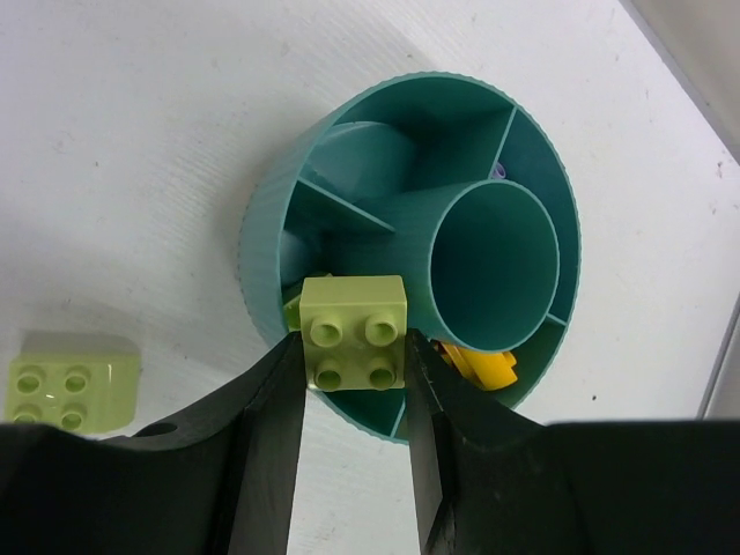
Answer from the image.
Verify: width of the pale yellow-green lego located at 353,317 > 2 centimetres? Answer in JSON.
Answer: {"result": true}
